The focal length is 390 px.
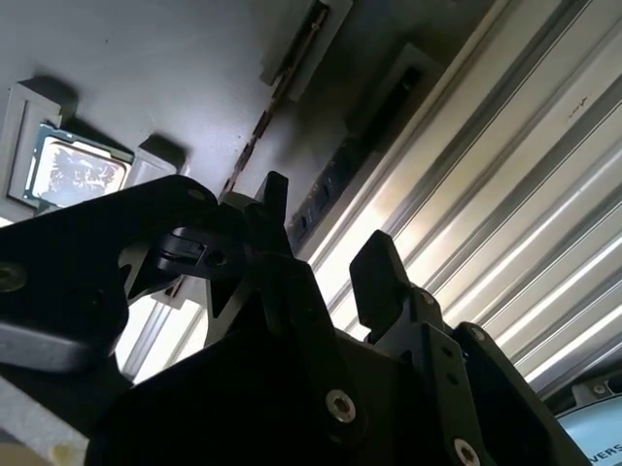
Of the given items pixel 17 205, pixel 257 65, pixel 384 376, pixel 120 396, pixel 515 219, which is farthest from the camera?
pixel 515 219

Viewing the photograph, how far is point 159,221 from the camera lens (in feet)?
0.298

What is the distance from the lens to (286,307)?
8.1cm

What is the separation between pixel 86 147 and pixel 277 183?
0.084 meters

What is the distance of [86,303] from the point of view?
6.5cm

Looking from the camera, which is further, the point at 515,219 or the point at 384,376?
the point at 515,219

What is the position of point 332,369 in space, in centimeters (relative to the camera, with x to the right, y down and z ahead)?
(0.4, 2.5, 6.9)

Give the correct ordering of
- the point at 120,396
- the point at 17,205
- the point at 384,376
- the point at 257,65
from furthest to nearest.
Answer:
the point at 17,205
the point at 257,65
the point at 384,376
the point at 120,396

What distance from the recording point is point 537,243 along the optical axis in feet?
0.631

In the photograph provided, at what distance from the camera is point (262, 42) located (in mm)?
141

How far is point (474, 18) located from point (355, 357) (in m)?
0.130

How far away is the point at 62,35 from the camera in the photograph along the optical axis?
140mm

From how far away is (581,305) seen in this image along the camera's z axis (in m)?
0.212

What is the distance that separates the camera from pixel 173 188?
0.103 metres

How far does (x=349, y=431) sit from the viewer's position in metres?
0.059

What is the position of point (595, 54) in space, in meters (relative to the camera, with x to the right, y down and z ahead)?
(0.112, -0.070, 0.149)

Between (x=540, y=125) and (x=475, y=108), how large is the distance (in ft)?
0.100

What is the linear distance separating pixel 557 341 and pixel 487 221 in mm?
100

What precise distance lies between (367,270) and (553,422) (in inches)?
2.84

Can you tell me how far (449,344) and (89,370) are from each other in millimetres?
78

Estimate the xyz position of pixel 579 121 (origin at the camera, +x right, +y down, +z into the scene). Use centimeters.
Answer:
(11.5, -4.7, 16.2)

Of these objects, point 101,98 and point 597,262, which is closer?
point 101,98

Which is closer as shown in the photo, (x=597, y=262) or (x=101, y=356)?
(x=101, y=356)
